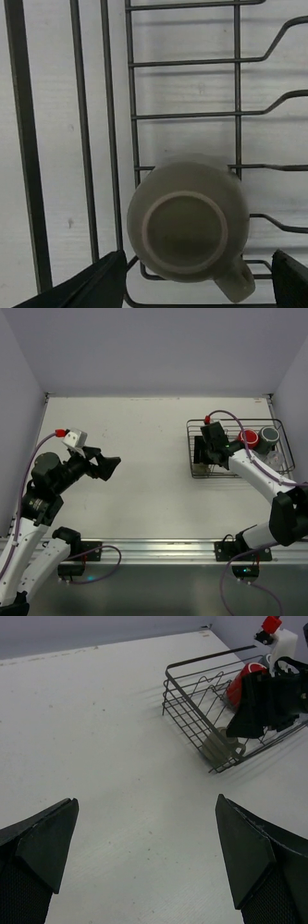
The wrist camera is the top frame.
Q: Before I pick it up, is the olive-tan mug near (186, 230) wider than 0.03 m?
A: yes
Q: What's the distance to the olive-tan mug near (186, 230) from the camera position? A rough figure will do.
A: about 17 cm
